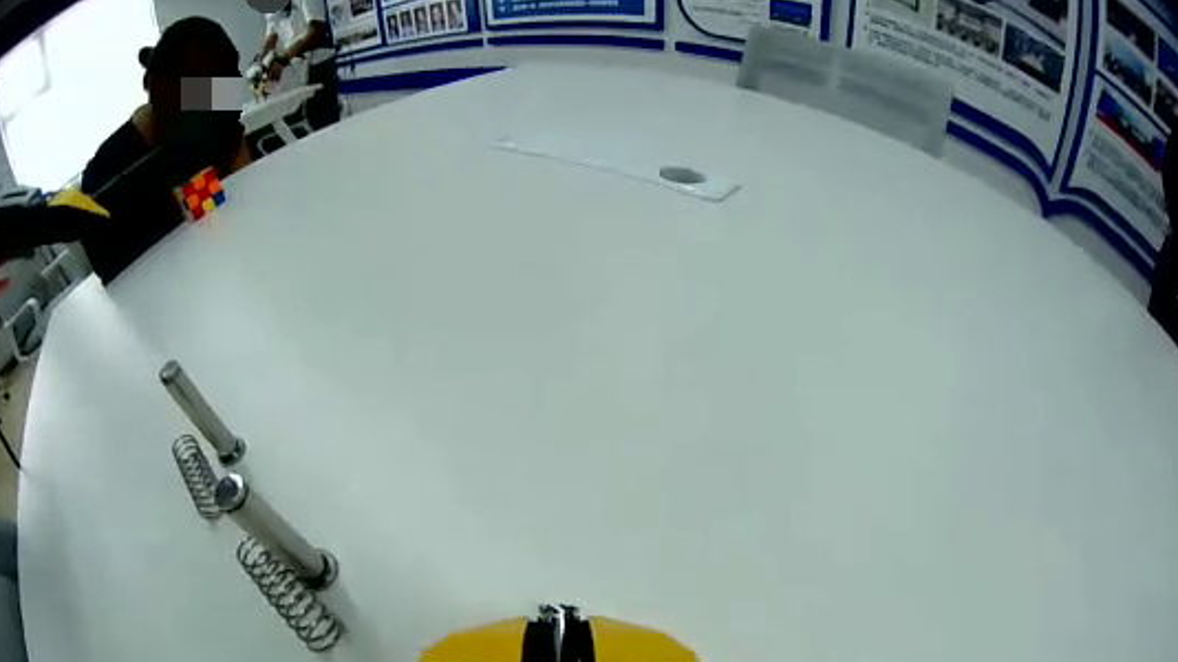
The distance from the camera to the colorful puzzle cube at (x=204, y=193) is 16.9 in.
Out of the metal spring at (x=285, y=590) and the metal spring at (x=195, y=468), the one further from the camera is the metal spring at (x=195, y=468).
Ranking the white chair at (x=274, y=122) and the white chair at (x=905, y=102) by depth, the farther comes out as the white chair at (x=274, y=122).
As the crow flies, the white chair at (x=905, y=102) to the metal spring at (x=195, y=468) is 41.0 in.
